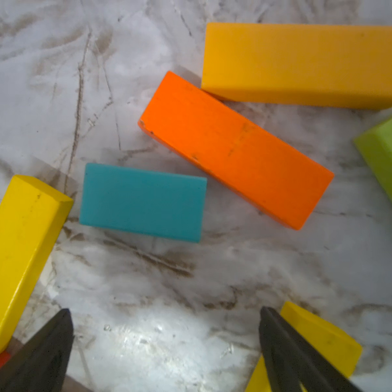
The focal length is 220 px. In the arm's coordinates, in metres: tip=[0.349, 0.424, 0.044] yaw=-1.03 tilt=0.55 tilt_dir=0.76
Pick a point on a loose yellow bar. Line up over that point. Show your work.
Loose yellow bar: at (326, 338)
Spot straight below the gripper: (174, 299)
Error right in the picture ≈ 0.067 m
Error up in the picture ≈ -0.007 m
Picture right, in the arm's axes = (cos(yaw), sin(yaw)) = (cos(-1.03), sin(-1.03)) = (0.515, -0.857)
Picture up, in the arm's axes = (-sin(yaw), cos(yaw)) = (0.857, 0.515)
Move = error right × picture right + error up × picture up = 0.067 × (0.515, -0.857) + (-0.007) × (0.857, 0.515) = (0.029, -0.061) m
Target = tip + move = (0.349, 0.424) + (0.029, -0.061) = (0.378, 0.363) m
Distance to move = √(0.029² + (-0.061)²) = 0.068 m
Already lined up (within 0.02 m)? 0.068 ≥ 0.02, so no
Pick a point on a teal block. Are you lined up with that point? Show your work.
Teal block: at (143, 202)
Spot straight below the gripper: (174, 299)
Error right in the picture ≈ -0.013 m
Error up in the picture ≈ 0.048 m
Picture right, in the arm's axes = (cos(yaw), sin(yaw)) = (cos(-1.03), sin(-1.03)) = (0.515, -0.857)
Picture up, in the arm's axes = (-sin(yaw), cos(yaw)) = (0.857, 0.515)
Move = error right × picture right + error up × picture up = -0.013 × (0.515, -0.857) + 0.048 × (0.857, 0.515) = (0.034, 0.036) m
Target = tip + move = (0.349, 0.424) + (0.034, 0.036) = (0.383, 0.460) m
Distance to move = √(0.034² + 0.036²) = 0.050 m
Lined up (within 0.02 m)? 0.050 ≥ 0.02, so no
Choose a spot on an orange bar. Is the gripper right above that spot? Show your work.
Orange bar: at (235, 150)
Spot straight below the gripper: (174, 299)
Error right in the picture ≈ 0.031 m
Error up in the picture ≈ 0.070 m
Picture right, in the arm's axes = (cos(yaw), sin(yaw)) = (cos(-1.03), sin(-1.03)) = (0.515, -0.857)
Picture up, in the arm's axes = (-sin(yaw), cos(yaw)) = (0.857, 0.515)
Move = error right × picture right + error up × picture up = 0.031 × (0.515, -0.857) + 0.070 × (0.857, 0.515) = (0.076, 0.009) m
Target = tip + move = (0.349, 0.424) + (0.076, 0.009) = (0.425, 0.433) m
Distance to move = √(0.076² + 0.009²) = 0.077 m
Lined up (within 0.02 m)? 0.077 ≥ 0.02, so no
